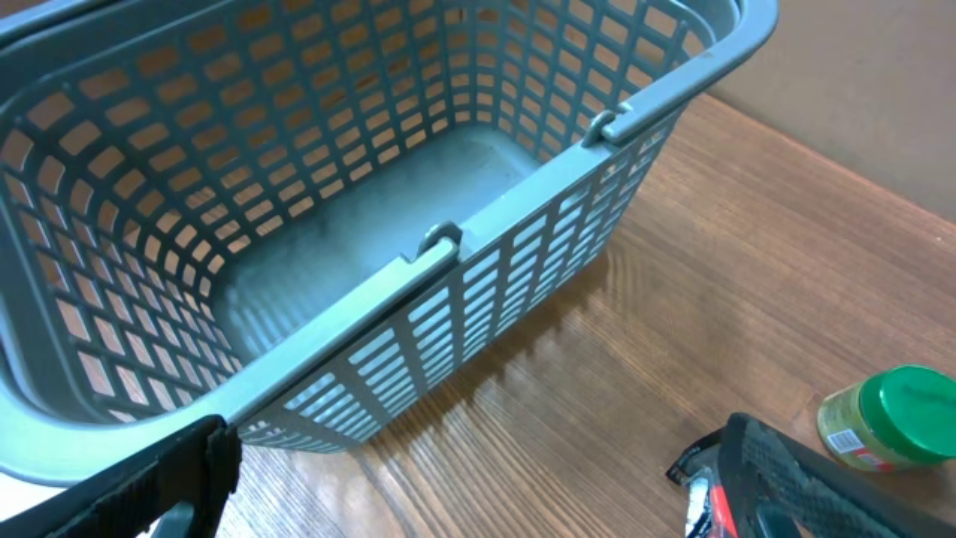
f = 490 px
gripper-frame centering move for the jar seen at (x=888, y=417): 29 cm right and 17 cm down
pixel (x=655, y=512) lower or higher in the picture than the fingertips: lower
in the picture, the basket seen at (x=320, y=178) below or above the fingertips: above
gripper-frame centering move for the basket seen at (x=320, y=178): 16 cm left and 6 cm down
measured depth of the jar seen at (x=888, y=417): 34 cm
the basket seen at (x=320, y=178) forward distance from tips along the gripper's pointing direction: 41 cm
